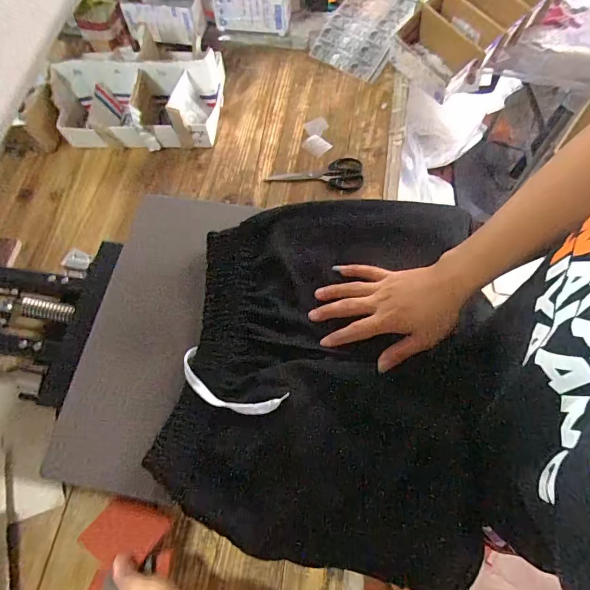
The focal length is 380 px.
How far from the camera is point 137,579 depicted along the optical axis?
1.318 ft

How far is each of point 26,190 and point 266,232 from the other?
547 mm

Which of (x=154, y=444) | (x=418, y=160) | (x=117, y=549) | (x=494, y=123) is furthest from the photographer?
(x=494, y=123)

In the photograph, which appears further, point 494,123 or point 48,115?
point 494,123

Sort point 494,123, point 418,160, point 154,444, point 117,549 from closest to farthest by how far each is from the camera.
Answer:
1. point 154,444
2. point 117,549
3. point 418,160
4. point 494,123

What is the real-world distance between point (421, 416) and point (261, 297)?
0.748 feet

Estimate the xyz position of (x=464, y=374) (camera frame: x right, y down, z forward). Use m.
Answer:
(0.181, 0.085, 0.408)

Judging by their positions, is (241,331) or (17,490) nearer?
(241,331)

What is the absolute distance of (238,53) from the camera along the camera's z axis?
0.910 meters

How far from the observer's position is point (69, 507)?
20.95 inches

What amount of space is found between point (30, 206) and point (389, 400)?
2.472ft

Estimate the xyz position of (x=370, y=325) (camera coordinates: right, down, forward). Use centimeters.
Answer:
(8.7, 3.5, 43.9)

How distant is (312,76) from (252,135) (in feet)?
0.683

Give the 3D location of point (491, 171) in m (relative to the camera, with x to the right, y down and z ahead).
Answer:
(0.812, -0.512, 1.579)

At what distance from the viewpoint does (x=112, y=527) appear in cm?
47.4

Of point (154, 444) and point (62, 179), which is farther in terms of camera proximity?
point (62, 179)

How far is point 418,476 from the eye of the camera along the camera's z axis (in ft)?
1.307

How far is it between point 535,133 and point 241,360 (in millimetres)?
1768

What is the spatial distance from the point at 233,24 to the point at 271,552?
3.272 feet

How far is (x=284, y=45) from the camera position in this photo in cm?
89.4

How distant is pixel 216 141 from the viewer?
30.65 inches

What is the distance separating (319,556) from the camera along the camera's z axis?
0.392 m

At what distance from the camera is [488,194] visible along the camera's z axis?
1557 millimetres
